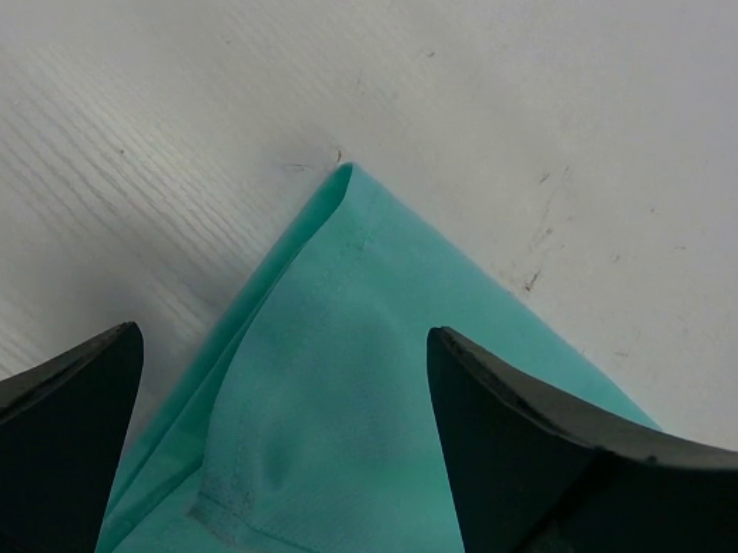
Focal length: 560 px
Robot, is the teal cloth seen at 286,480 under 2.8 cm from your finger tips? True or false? false
